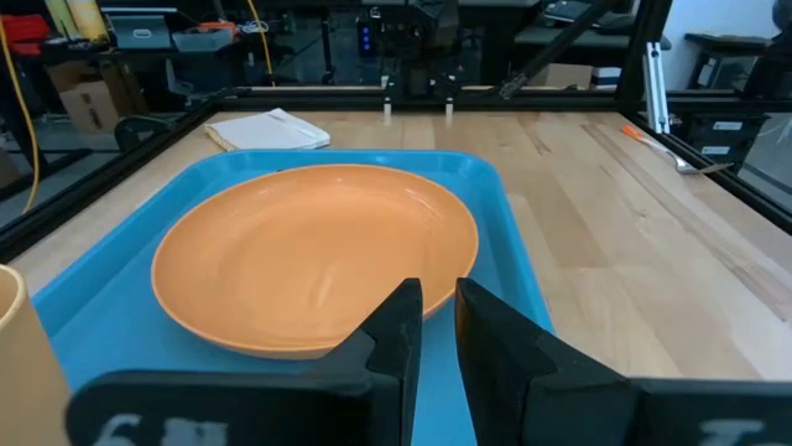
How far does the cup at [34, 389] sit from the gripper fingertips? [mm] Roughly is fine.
168
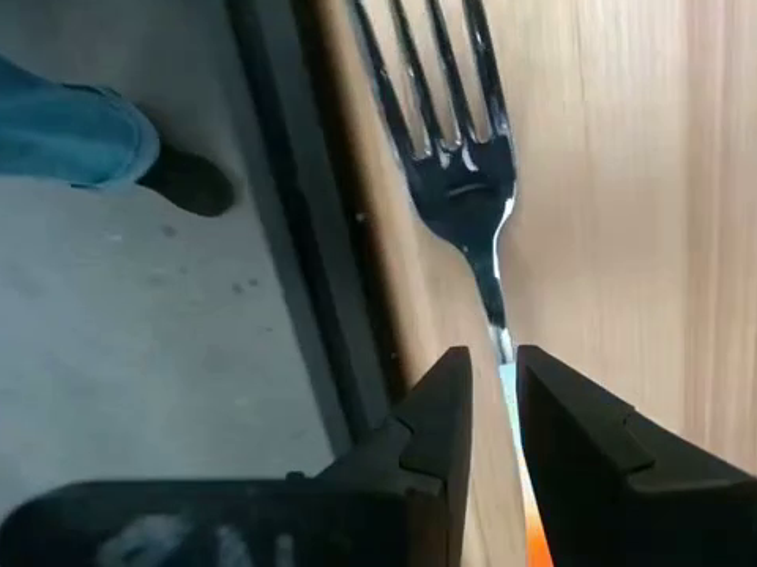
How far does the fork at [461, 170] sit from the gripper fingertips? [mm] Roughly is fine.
47
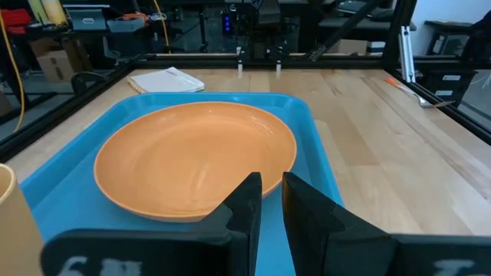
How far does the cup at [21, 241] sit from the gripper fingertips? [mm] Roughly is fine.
168
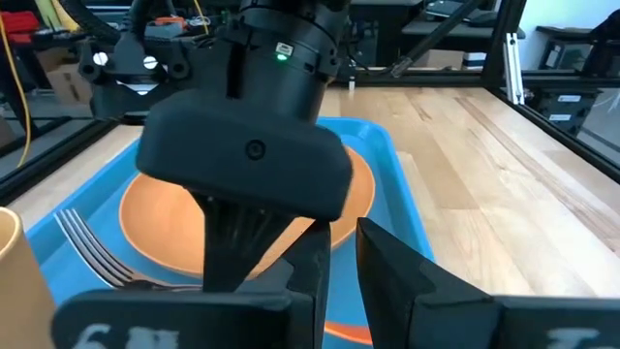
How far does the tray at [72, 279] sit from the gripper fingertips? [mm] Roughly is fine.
271
